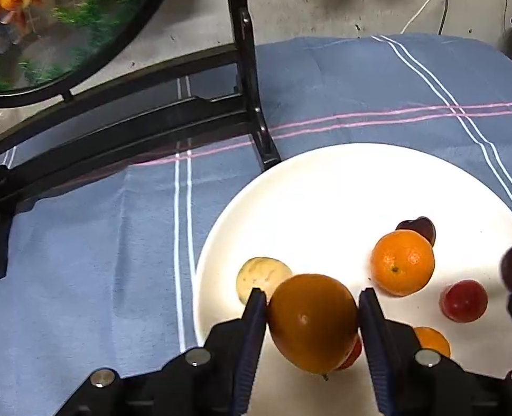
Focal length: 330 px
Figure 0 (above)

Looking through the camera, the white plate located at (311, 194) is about 27 cm away.
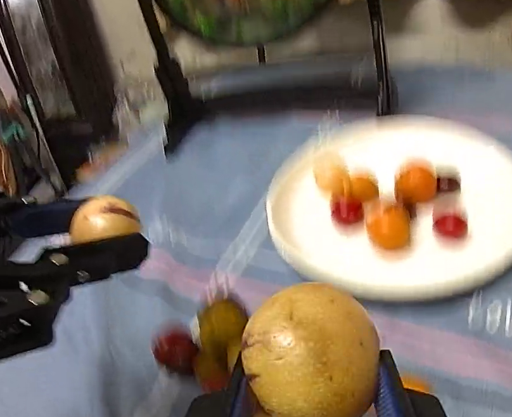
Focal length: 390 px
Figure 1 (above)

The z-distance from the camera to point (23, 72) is 165 cm.
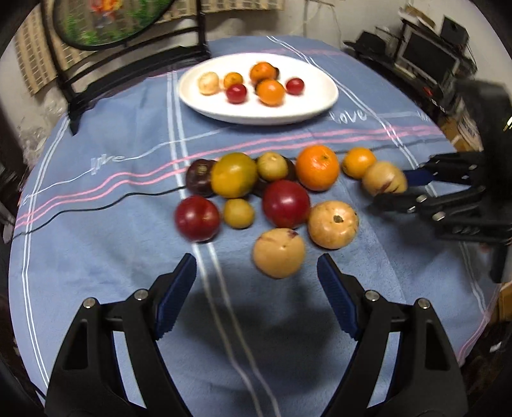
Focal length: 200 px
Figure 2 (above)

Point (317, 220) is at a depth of 16 cm.
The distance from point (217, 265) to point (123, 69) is 46 cm.
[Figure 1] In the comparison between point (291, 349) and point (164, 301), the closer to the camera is point (291, 349).
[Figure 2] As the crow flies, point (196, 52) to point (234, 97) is 25 cm.
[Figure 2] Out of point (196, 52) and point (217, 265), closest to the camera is point (217, 265).
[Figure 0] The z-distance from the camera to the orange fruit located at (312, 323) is 11 cm.
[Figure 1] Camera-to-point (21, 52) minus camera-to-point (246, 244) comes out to 117 cm.
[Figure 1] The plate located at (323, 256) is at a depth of 35 cm.
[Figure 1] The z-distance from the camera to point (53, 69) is 154 cm.
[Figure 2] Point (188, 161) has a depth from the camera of 21 cm.
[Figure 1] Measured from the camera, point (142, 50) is 154 cm away.
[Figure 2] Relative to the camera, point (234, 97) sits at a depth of 25 cm.
